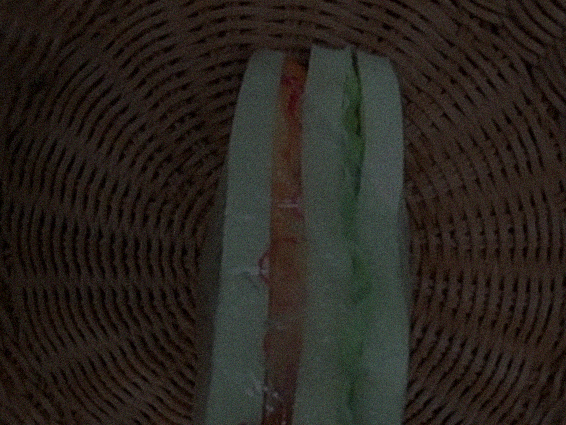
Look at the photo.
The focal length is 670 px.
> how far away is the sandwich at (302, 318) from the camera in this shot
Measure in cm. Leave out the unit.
16.0
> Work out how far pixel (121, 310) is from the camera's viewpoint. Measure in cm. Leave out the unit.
25.9
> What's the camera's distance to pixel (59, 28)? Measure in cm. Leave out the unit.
24.6
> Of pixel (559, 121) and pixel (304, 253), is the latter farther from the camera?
nope
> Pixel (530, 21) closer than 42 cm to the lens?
yep
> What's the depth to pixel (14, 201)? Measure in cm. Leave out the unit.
26.1
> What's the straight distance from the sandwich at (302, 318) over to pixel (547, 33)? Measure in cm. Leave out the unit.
12.6
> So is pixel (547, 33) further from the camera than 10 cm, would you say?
yep
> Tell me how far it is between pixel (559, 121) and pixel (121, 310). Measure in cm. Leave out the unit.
17.5
